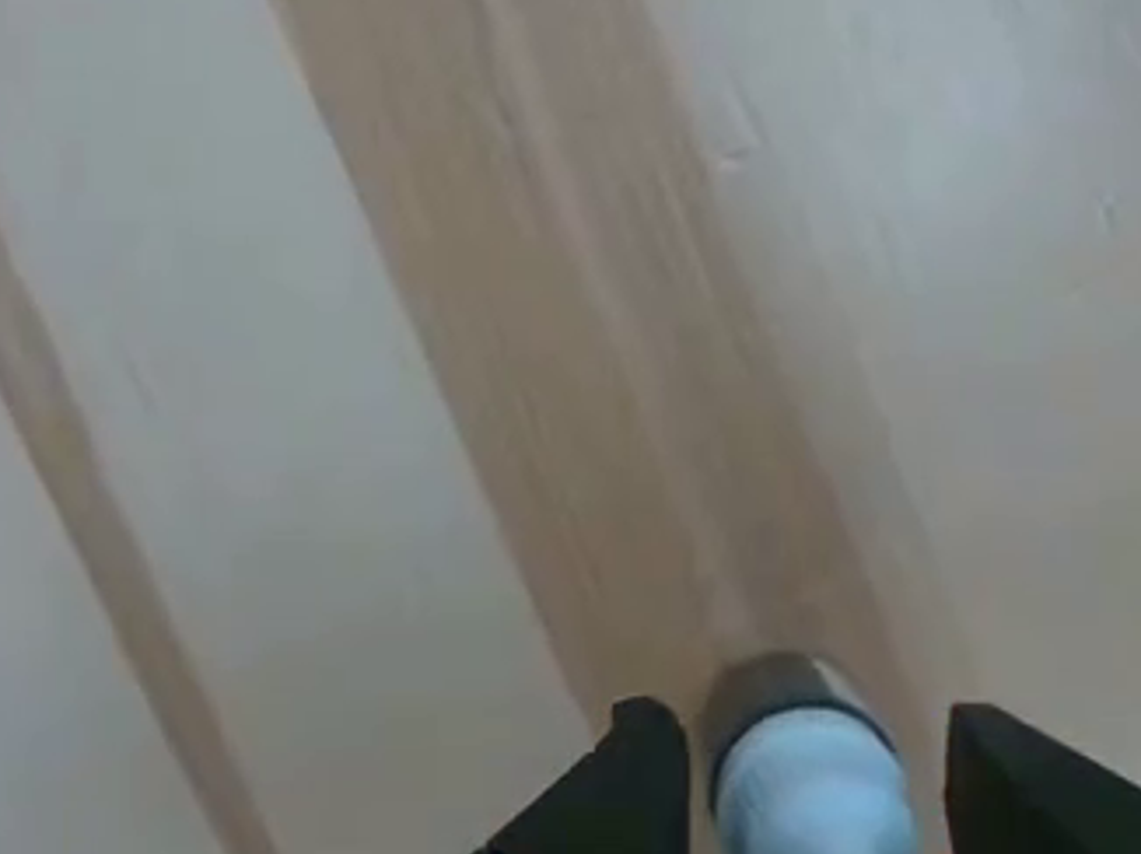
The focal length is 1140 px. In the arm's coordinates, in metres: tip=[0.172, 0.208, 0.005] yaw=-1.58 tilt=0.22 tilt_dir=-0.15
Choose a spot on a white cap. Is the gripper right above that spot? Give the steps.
White cap: at (813, 803)
Going straight down, the gripper lands at: (820, 743)
Gap right in the picture ~ -0.001 m
Gap up in the picture ~ -0.003 m
Picture right, in the arm's axes = (cos(yaw), sin(yaw)) = (cos(-1.58), sin(-1.58)) = (-0.009, -1.000)
Picture up, in the arm's axes = (-sin(yaw), cos(yaw)) = (1.000, -0.009)
Move = gap right * picture right + gap up * picture up = -0.001 * (-0.009, -1.000) + (-0.003) * (1.000, -0.009) = (-0.003, 0.001) m
Goal = tip + move = (0.172, 0.208) + (-0.003, 0.001) = (0.169, 0.209) m
Distance to move = sqrt((-0.003)**2 + 0.001**2) = 0.003 m
Lined up (within 0.02 m)? 0.003 < 0.02, so yes
